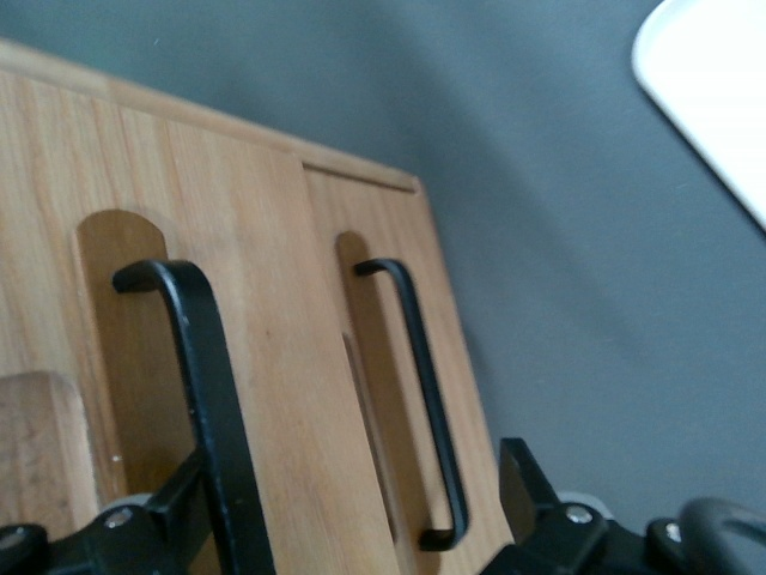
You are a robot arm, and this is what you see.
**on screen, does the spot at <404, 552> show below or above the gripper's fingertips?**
below

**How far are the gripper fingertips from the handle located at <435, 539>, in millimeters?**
135 mm

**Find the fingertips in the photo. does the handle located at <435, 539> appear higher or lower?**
lower

